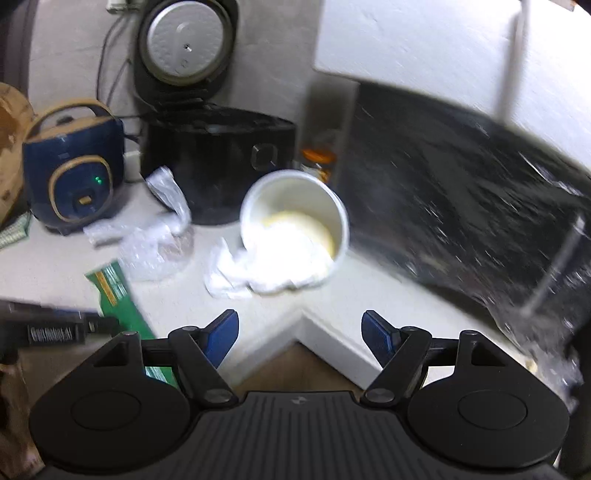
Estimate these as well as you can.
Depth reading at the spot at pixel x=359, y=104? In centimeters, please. 34.8 centimeters
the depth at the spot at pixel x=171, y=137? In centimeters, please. 38.4 centimeters
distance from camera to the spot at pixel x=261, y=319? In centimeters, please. 32.0 centimeters
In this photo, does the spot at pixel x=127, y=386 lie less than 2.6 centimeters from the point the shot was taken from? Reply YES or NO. NO
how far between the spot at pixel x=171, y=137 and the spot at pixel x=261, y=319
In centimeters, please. 31.3 centimeters
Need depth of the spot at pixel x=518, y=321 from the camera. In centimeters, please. 27.8 centimeters
